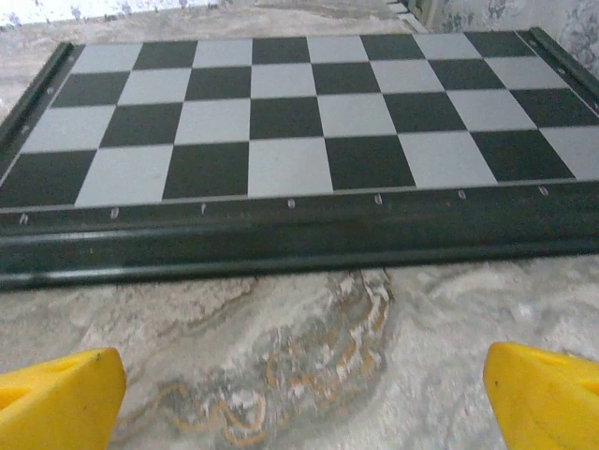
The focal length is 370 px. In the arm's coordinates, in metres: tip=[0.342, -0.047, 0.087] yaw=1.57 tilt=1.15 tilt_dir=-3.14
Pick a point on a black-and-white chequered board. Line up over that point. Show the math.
Black-and-white chequered board: pixel (282, 123)
Spot straight below the gripper: (307, 426)
Gap right in the picture ≈ -0.011 m
Gap up in the picture ≈ 0.142 m
Picture right, in the arm's axes = (cos(yaw), sin(yaw)) = (cos(1.57), sin(1.57)) = (0.001, 1.000)
Picture up, in the arm's axes = (-sin(yaw), cos(yaw)) = (-1.000, 0.001)
Move = gap right * picture right + gap up * picture up = -0.011 * (0.001, 1.000) + 0.142 * (-1.000, 0.001) = (-0.142, -0.011) m
Target = tip + move = (0.342, -0.047) + (-0.142, -0.011) = (0.200, -0.058) m
Length of the move = sqrt((-0.142)^2 + (-0.011)^2) = 0.142 m
Lined up already (within 0.02 m)? 0.142 >= 0.02, so no
